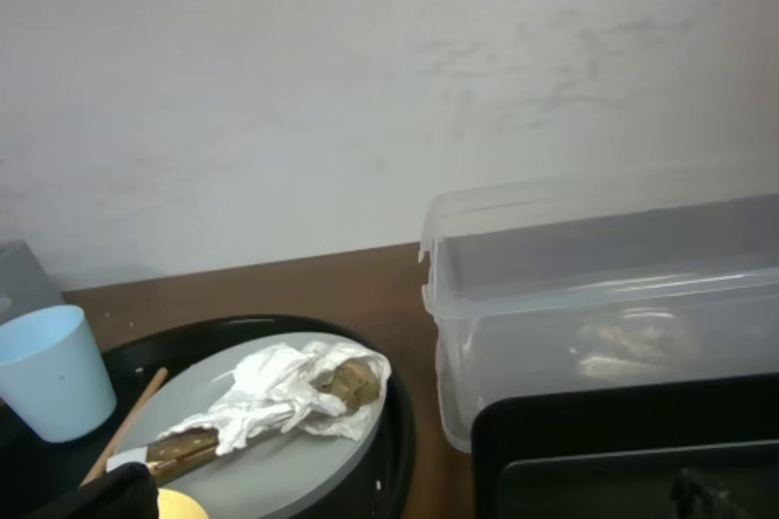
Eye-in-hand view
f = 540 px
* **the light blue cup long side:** 0.102 m
